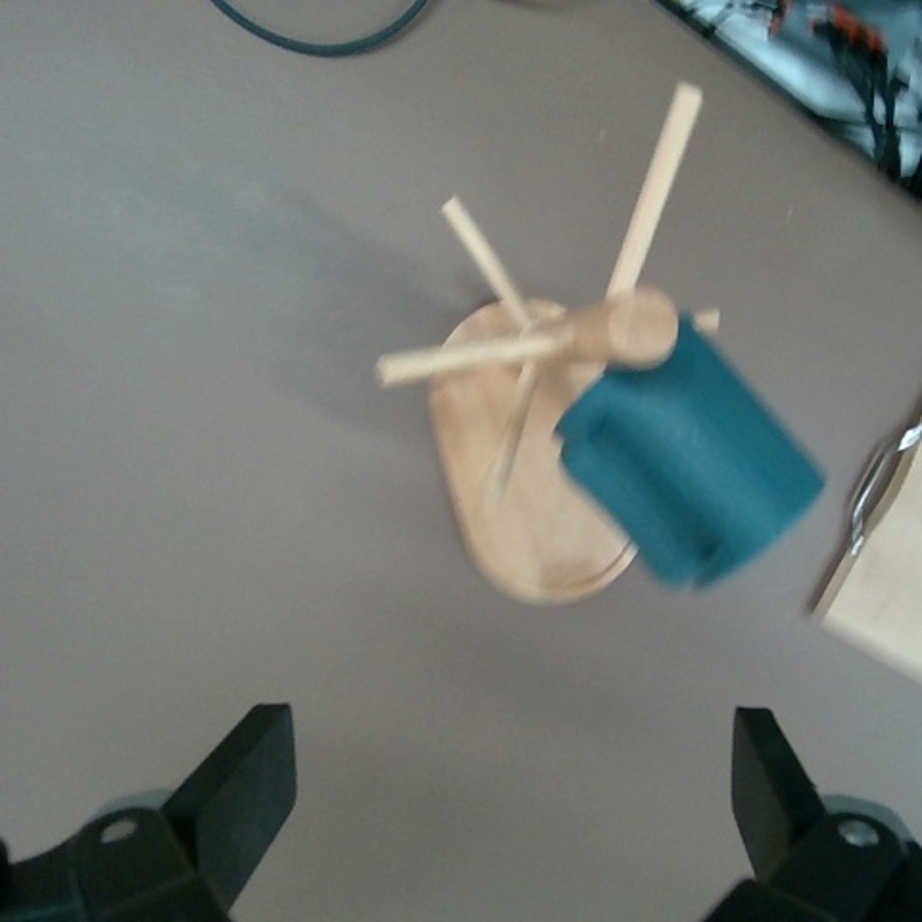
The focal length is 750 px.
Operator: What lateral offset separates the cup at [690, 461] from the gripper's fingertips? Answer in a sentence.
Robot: The horizontal offset in the image from the tool tip to the cup at [690, 461] is 6.2 cm right.
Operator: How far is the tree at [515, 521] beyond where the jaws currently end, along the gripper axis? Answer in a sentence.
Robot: Along where the gripper points, the separation between its tips and the tree at [515, 521] is 37.0 cm.
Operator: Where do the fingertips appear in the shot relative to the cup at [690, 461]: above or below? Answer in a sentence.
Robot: The fingertips appear below the cup at [690, 461] in the shot.
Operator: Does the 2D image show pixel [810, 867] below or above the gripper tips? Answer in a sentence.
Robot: Pixel [810, 867] appears below the gripper tips in the 2D image.
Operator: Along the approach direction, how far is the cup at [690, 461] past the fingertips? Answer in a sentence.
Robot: Along the gripper's pointing direction, the cup at [690, 461] lies ahead of the fingertips by 13.8 cm.
